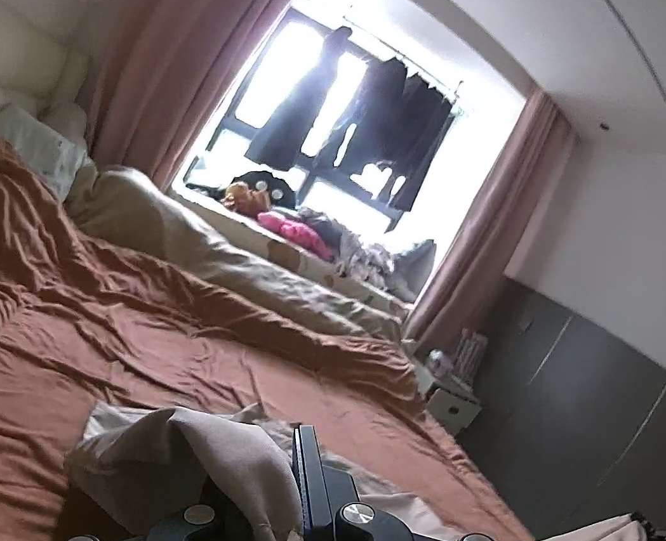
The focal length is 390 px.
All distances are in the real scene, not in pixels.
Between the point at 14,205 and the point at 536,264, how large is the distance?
8.248 ft

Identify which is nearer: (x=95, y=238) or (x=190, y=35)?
(x=95, y=238)

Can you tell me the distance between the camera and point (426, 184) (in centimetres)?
261.8

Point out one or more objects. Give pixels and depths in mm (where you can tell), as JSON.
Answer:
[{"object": "large beige cloth", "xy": [207, 460]}, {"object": "bed", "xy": [186, 339], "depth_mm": 896}]

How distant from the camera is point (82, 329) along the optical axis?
658 millimetres

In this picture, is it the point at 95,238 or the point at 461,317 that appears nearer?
the point at 95,238

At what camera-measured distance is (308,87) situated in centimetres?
208.8

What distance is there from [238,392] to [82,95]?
1.525m

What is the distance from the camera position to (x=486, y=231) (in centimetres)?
209.9

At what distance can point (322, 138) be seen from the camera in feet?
8.054

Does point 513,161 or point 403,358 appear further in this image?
point 513,161

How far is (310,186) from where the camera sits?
8.355ft

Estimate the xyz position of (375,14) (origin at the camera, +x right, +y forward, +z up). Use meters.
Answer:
(0.329, 2.070, 1.626)

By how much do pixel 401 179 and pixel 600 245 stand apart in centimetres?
129.0

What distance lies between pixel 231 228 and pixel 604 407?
2.018 metres

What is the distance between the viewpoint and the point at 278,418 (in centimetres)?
76.2

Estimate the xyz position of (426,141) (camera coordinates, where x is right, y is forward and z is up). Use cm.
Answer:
(60.2, 232.6, 82.1)

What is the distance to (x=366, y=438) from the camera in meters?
0.890
